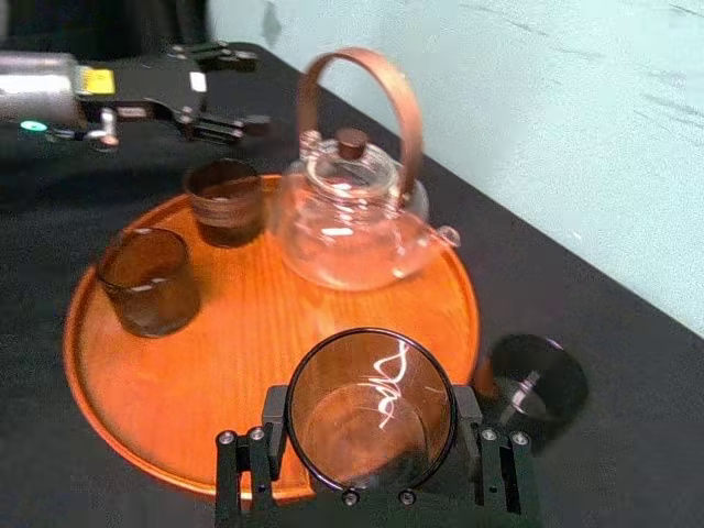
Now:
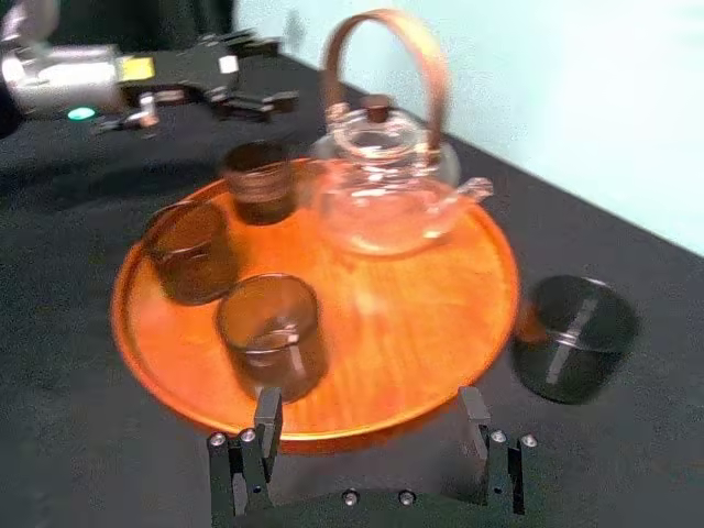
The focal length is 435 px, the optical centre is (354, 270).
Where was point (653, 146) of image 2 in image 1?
[614, 196]
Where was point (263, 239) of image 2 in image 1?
[227, 264]
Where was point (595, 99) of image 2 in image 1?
[564, 143]
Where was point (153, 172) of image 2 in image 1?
[111, 177]
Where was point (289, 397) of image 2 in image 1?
hidden
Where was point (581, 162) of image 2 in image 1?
[546, 200]
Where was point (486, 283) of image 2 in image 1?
[449, 324]
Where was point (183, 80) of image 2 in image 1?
[148, 97]
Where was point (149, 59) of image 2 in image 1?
[110, 72]
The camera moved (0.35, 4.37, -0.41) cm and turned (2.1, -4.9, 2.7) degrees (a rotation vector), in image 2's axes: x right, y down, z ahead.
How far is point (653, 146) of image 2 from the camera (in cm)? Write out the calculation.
In image 1: (614, 196)
Lens distortion: small
Without the rotation = (614, 196) rotated by (-2.1, 4.9, -2.7) degrees = (662, 195)
Shift in y = 195 - 146 = 49 px
Pixels from centre = 195 - 270 = -75 px
Depth = (focal length · move down - pixels from centre · move ahead) / shift = (435 · 4.37 - (-75) · (-0.41)) / 49 = (1900.95 - 30.75) / 49 = 1870.2 / 49 = 38.2 cm
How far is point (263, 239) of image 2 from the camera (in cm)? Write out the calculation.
In image 1: (227, 264)
Lens distortion: small
Without the rotation = (227, 264) rotated by (-2.1, 4.9, -2.7) degrees = (267, 285)
Shift in y = 285 - 239 = 46 px
Pixels from centre = 285 - 270 = 15 px
Depth = (focal length · move down - pixels from centre · move ahead) / shift = (435 · 4.37 - 15 · (-0.41)) / 46 = (1900.95 - (-6.15)) / 46 = 1907.1 / 46 = 41.5 cm
